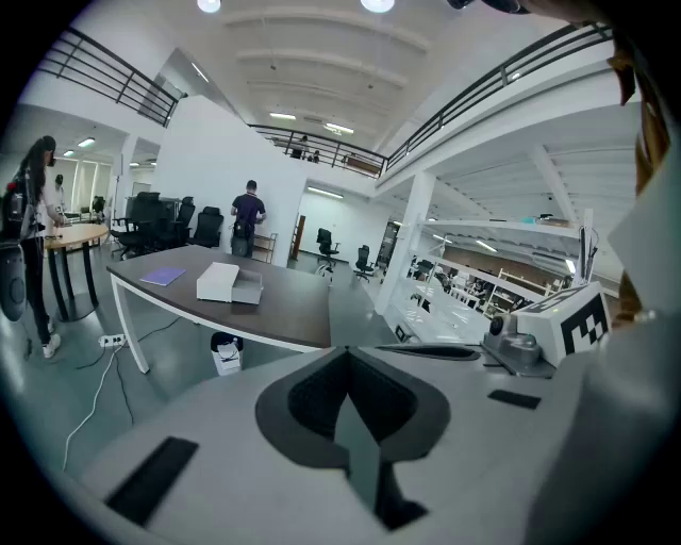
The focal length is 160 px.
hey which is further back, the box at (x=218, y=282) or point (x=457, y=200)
The farther one is point (x=457, y=200).
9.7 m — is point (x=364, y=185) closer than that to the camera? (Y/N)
Y
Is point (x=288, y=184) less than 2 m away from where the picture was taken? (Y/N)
N
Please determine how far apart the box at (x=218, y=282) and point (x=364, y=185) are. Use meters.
They're about 4.86 m apart.
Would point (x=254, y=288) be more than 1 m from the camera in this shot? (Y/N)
N
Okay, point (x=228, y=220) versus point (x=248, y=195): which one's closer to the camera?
The closer one is point (x=248, y=195).
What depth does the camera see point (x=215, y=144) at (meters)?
2.25 m or so.
